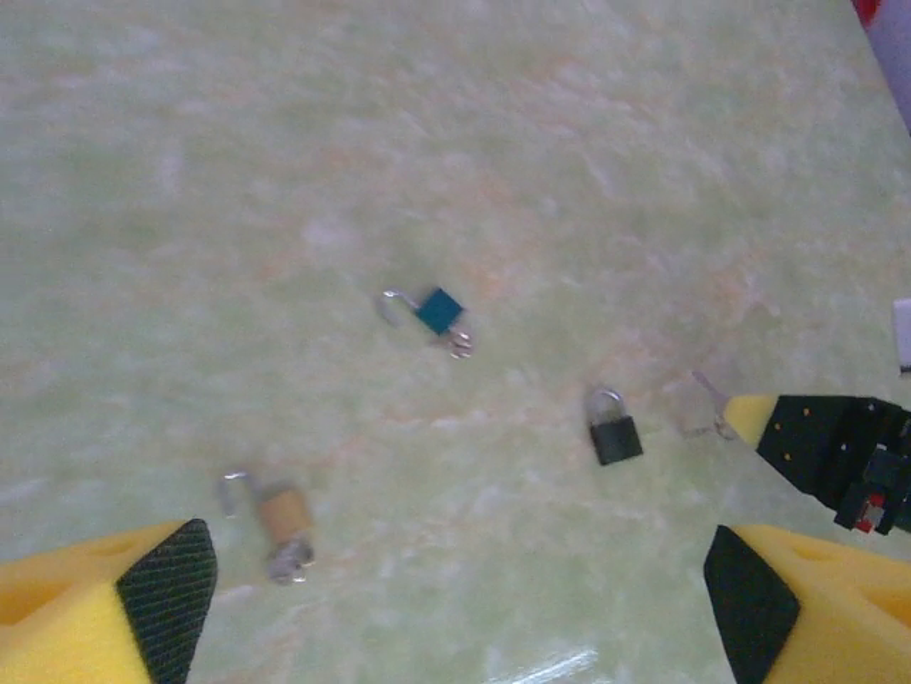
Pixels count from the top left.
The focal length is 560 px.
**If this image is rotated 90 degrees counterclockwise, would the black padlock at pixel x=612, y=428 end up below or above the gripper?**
above

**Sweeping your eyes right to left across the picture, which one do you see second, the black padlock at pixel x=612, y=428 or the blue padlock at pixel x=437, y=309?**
the blue padlock

